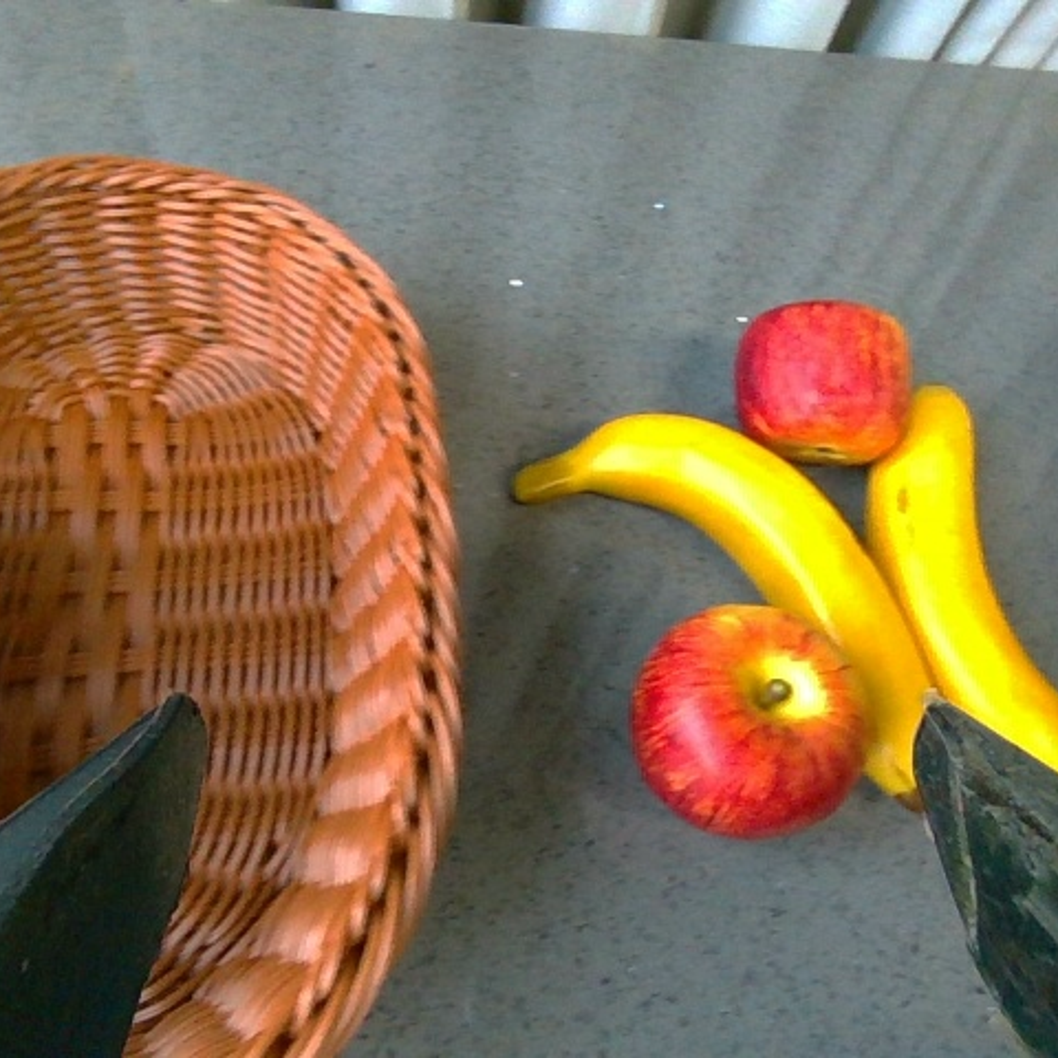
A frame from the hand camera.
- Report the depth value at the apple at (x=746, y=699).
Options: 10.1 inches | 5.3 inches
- 10.1 inches
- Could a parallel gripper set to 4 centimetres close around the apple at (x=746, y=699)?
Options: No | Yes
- No
